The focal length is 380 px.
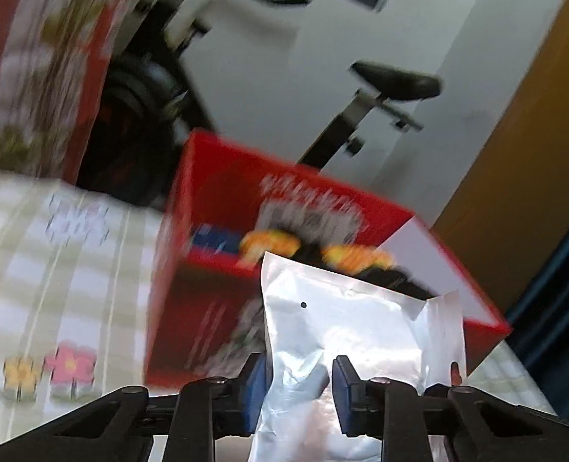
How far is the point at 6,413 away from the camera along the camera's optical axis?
0.604 feet

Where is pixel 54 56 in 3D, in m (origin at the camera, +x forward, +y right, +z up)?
(0.590, -0.445, 0.352)

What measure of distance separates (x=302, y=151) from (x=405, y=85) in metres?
0.505

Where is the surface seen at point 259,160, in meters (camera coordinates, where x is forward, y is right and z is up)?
(0.424, -0.028, 0.079)

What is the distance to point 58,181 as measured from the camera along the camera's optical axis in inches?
32.40

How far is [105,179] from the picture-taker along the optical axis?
1.053 meters

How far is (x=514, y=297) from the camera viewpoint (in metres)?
0.836

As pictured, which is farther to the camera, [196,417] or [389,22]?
[389,22]

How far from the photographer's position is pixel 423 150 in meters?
1.115

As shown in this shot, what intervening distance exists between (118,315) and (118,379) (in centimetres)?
6.9

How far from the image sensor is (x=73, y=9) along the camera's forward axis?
1.852ft

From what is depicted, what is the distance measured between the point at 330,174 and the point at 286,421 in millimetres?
1266

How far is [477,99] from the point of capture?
2.987 ft

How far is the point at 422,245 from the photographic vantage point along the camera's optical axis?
460mm

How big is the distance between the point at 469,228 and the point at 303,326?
28.88 inches

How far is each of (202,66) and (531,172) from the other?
1.036m

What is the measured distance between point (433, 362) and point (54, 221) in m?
0.394

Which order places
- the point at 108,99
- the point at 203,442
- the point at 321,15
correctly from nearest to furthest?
the point at 203,442, the point at 108,99, the point at 321,15

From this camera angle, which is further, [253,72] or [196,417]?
[253,72]

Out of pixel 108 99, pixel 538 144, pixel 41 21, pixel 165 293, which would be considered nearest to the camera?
pixel 165 293

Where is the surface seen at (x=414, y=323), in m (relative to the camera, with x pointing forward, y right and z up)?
(0.169, 0.061, -0.043)

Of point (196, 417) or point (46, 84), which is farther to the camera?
point (46, 84)

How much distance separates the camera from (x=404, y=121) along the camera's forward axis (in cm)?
99.5
